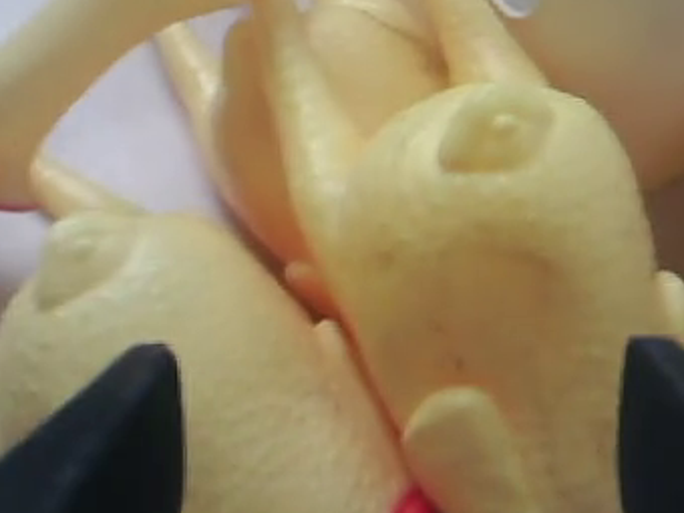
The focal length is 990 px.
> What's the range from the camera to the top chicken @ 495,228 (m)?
0.223 m
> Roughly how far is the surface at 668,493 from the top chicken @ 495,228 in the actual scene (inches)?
4.9 in
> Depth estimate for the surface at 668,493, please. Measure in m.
0.103 m
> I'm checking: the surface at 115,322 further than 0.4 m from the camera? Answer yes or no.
No
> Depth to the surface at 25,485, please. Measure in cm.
8.9 cm
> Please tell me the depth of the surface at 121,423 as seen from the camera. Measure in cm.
9.9 cm
